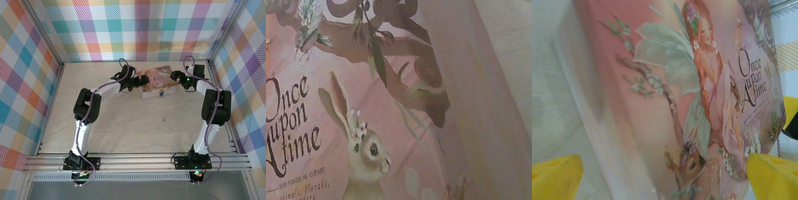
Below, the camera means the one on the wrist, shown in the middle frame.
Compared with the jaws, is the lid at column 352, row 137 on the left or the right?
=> left
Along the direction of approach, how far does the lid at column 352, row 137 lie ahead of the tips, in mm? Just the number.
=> 24
